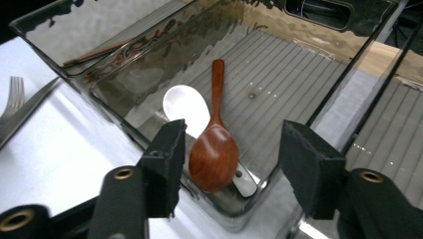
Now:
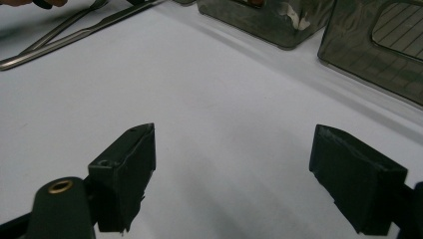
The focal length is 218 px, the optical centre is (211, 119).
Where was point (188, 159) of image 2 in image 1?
out of view
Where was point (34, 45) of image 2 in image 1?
out of view
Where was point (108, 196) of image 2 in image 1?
on the gripper
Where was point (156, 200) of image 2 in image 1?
out of view
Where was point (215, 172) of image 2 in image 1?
out of view
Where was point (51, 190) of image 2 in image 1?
on the gripper
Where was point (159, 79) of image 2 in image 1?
out of view
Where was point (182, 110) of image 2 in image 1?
out of view
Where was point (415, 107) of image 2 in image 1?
out of view
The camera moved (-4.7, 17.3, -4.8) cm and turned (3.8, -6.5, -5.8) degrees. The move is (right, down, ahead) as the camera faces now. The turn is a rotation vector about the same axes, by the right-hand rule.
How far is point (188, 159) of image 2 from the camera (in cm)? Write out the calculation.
Same point in image 1: out of view, so can't triangulate
Depth ≈ 14.9 cm
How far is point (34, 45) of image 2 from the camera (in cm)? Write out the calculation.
Same point in image 1: out of view, so can't triangulate
Depth ≈ 29.0 cm
